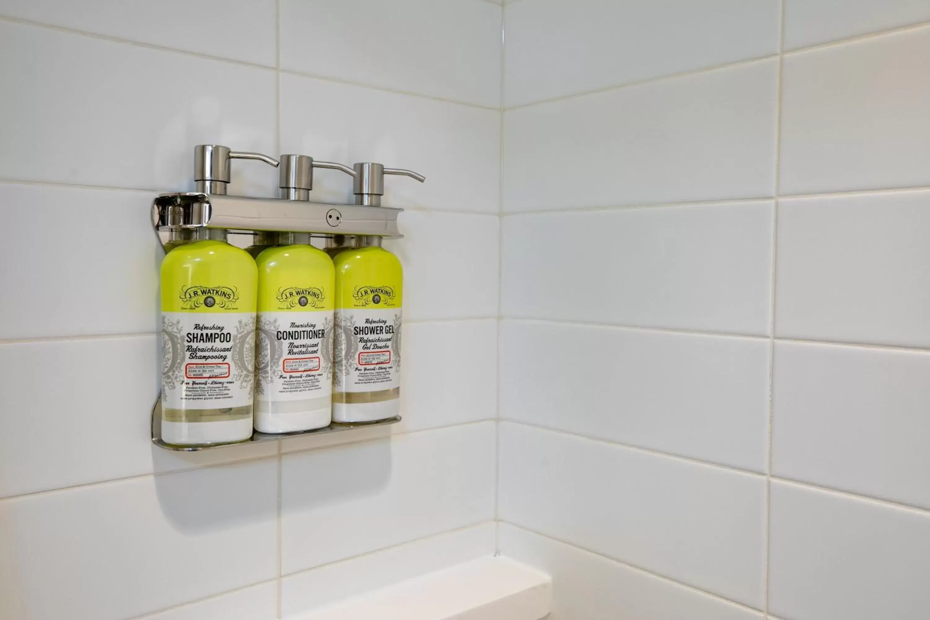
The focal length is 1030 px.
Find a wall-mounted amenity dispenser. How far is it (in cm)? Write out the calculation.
Position in the image: (263, 231)
Edge pixels: (185, 448), (305, 155)
Size in pixels = √((305 − 185)² + (448 − 155)²) = 317 px
Actual size ≈ 23.6 cm
Depth = focal length × actual size ÷ size in pixels = 1030 × 23.6 ÷ 317 = 76.7 cm
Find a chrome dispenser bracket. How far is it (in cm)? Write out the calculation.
Position in the image: (271, 216)
Edge pixels: (152, 208), (395, 221)
Size in pixels = √((395 − 152)² + (221 − 208)²) = 243 px
Actual size ≈ 18.4 cm
Depth = focal length × actual size ÷ size in pixels = 1030 × 18.4 ÷ 243 = 78.0 cm
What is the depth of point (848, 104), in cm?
73.5
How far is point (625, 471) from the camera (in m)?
0.88
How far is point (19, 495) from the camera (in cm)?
72.4
